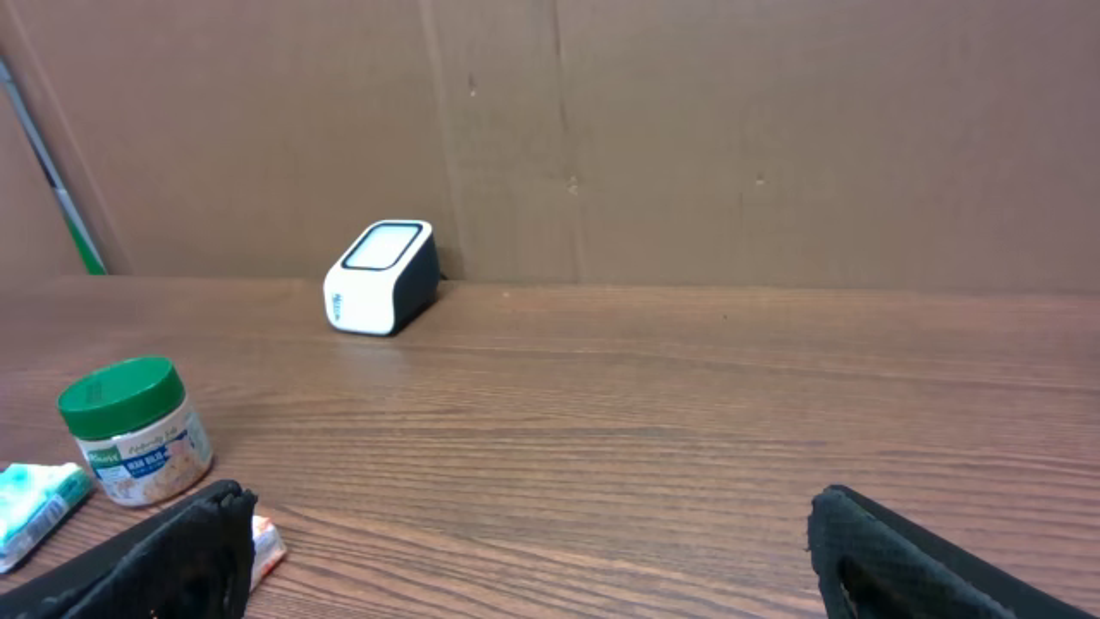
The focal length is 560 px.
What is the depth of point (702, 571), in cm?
29.1
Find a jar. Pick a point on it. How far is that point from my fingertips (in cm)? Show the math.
Where the fingertips would meet: at (543, 512), depth ≈ 9.5 cm
Jar: at (128, 411), depth ≈ 35.1 cm
Forward = object depth - fingertip depth = 35.1 - 9.5 = 25.6 cm
Right of the fingertips ≈ -26.5 cm
Down from the fingertips ≈ 3.2 cm
Straight-line distance = sqrt(forward^2 + right^2 + down^2) = sqrt(25.6^2 + (-26.5)^2 + 3.2^2) = 37.0 cm
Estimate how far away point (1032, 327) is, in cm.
46.7
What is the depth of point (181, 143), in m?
0.773
